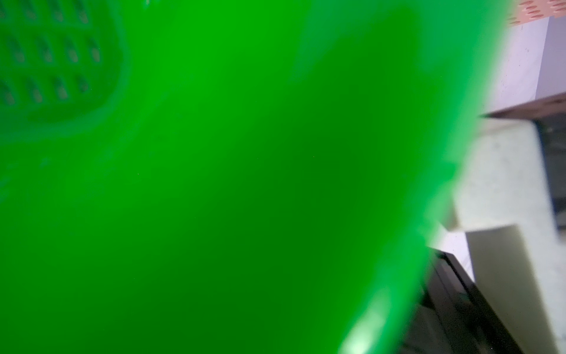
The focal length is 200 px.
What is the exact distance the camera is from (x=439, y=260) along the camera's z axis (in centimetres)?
11.2

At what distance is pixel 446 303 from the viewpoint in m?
0.08

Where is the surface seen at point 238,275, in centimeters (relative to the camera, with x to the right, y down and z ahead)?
(-2.1, 4.9, 10.4)

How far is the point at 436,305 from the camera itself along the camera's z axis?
82 mm

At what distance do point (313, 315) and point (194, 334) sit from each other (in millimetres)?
58

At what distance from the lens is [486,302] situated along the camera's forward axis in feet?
0.29

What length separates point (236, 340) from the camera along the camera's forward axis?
0.09 meters

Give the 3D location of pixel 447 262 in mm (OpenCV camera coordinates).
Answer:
(96, 47, 112)

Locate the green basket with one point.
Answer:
(214, 183)

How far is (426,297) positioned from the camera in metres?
0.09

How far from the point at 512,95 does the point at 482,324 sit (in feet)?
1.22

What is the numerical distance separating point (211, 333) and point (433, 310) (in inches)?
3.41

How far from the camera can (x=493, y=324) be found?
77 mm

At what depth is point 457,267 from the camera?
0.352ft
